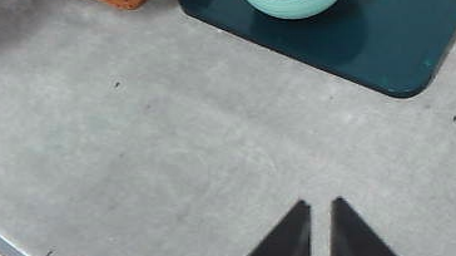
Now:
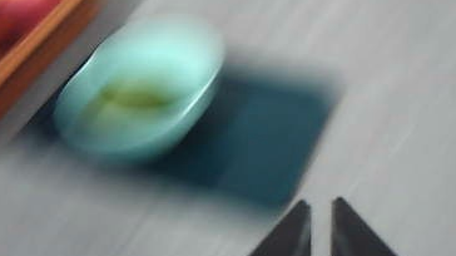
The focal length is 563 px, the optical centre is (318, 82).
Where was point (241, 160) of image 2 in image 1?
[380, 39]
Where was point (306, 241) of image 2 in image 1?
on the gripper
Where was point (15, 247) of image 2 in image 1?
[174, 100]
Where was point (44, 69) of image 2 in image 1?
out of view
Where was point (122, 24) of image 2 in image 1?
out of view
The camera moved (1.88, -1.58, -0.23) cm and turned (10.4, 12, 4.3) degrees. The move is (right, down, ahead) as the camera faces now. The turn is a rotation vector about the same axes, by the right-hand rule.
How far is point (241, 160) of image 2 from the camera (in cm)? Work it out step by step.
Match in image 1: (380, 39)
Lens distortion: small
Corrected for the turn = (380, 39) rotated by (-10.4, -12, -4.3) degrees = (262, 142)
Disparity in x = 262 − 241 = 21 px
Pixels from centre = 262 − 318 = -56 px
Depth = (focal length × move right − pixels from centre × move ahead) / disparity = (563 × 1.88 − (-56) × (-0.23)) / 21 = (1058.44 − 12.88) / 21 = 1045.56 / 21 = 49.8 cm
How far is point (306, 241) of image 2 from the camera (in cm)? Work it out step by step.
Match in image 1: it moves with the camera, so can't triangulate
Depth by eye ≈ 10.7 cm
